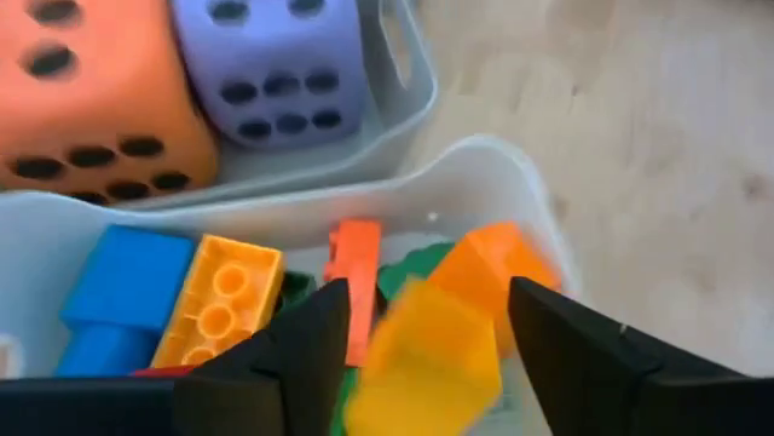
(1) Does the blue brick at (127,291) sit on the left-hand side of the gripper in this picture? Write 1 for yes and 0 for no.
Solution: 1
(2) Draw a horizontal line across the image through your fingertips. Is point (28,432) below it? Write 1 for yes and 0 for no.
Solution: 1.
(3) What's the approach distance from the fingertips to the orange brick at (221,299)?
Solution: Around 1.4 in to go.
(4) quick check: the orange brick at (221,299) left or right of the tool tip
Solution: Pretty sure it's left.
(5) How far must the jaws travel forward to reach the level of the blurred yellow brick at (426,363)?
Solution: 0.2 in in the pointing direction.
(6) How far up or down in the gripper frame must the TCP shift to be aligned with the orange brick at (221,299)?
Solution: Move 1.0 in down.
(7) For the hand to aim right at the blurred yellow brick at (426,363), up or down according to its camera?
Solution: Direction: down.
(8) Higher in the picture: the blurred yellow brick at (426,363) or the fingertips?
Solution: In the picture, the fingertips appear higher than the blurred yellow brick at (426,363).
